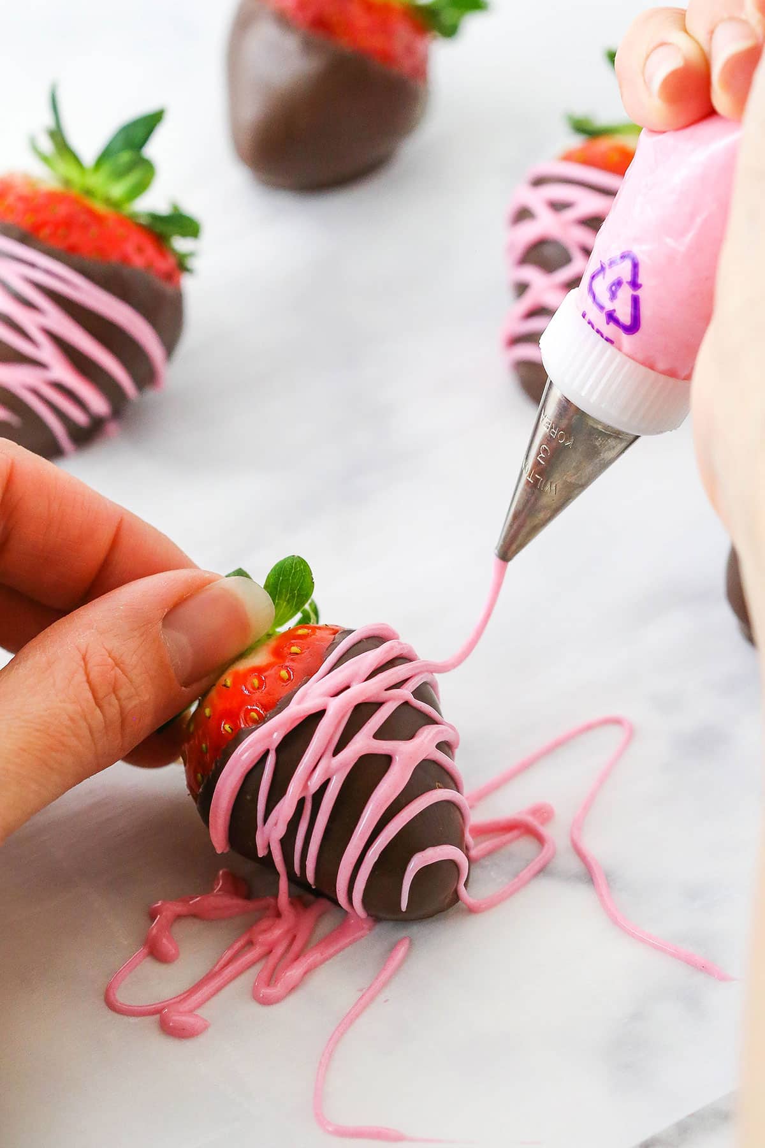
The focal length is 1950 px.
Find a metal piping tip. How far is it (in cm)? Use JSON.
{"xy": [556, 467], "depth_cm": 27.4}
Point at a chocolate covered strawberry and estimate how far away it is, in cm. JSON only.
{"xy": [331, 760], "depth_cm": 28.4}
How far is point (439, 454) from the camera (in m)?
0.396
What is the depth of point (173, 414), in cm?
41.2
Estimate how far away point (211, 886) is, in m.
0.305
